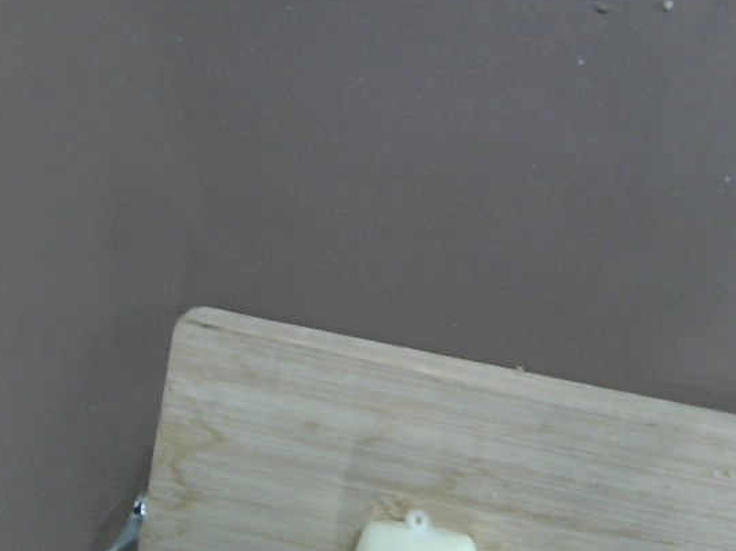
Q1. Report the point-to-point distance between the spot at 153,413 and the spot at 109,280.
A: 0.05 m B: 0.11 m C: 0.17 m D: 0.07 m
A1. A: 0.05 m

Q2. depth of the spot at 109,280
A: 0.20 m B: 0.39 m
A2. A: 0.20 m

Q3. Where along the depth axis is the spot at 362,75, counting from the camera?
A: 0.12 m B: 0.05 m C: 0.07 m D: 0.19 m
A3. D: 0.19 m

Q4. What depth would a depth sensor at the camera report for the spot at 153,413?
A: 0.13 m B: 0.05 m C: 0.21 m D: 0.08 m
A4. C: 0.21 m

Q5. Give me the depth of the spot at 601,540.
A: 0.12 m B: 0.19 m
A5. B: 0.19 m

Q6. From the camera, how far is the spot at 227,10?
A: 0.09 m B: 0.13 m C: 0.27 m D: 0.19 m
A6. D: 0.19 m

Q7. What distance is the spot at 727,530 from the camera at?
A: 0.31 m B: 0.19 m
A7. B: 0.19 m

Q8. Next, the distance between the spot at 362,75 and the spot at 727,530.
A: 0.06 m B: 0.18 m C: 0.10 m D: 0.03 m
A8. B: 0.18 m

